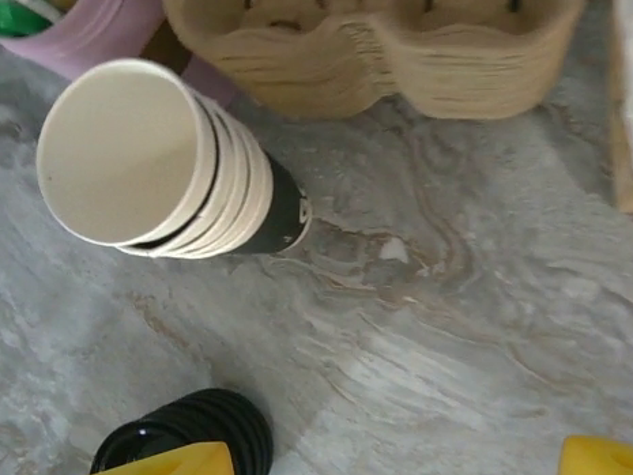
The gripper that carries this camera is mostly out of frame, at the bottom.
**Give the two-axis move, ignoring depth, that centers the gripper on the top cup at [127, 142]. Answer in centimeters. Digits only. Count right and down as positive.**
-13.5, -1.3

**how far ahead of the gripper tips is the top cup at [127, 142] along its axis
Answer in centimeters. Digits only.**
20.3

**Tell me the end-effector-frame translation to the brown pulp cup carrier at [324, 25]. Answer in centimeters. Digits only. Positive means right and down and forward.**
-3.3, -6.7, 22.0

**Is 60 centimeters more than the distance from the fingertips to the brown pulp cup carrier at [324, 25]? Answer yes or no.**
yes

